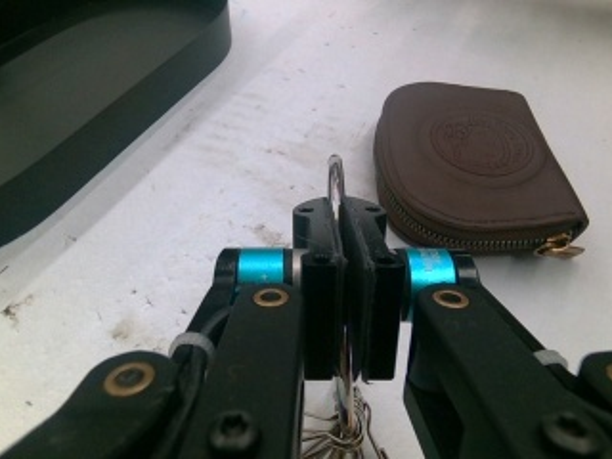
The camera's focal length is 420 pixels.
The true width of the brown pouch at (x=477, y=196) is 8.5 cm.
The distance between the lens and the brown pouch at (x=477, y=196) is 18.2 cm.
